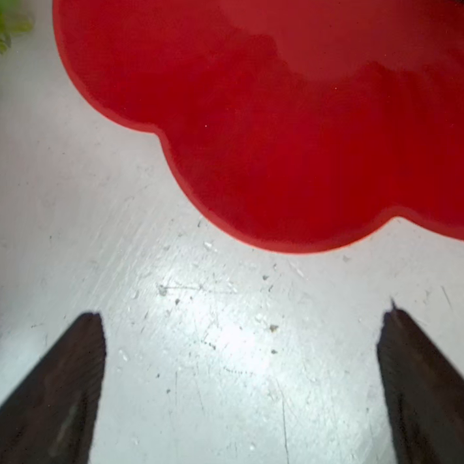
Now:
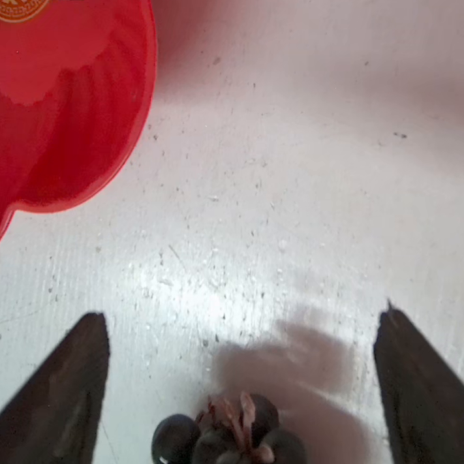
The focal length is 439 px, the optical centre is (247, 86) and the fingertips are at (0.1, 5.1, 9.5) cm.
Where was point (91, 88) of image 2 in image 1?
[413, 94]
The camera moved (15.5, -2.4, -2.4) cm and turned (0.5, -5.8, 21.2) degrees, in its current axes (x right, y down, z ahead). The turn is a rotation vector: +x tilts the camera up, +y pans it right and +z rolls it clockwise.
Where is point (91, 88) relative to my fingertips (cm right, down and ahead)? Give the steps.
Same point in image 1: (413, 94)
Lens distortion: small
Without the rotation = (413, 94) rotated by (-0.5, 5.8, -21.2) degrees = (457, 27)
Disparity in x = 457 - 91 = 366 px
Pixels from centre = 457 - 247 = 210 px
Depth = (focal length * move right - pixels from centre * move ahead) / disparity = (439 * 15.5 - 210 * (-2.4)) / 366 = (6804.5 - (-504)) / 366 = 7308.5 / 366 = 20.0 cm
Right of the camera = (x - centre x) * depth / focal length = (91 - 247) * 20.0 / 439 = -7.1 cm
Down from the camera = (y - centre y) * depth / focal length = (88 - 86) * 20.0 / 439 = 0.1 cm
From the fingertips = (right, down, depth) - fingertips = (-7.1, 0.1, 20.0) - (0.1, 5.1, 9.5) = (-7.2, -5.0, 10.5) cm
Would closing now pinch that exact spot? no
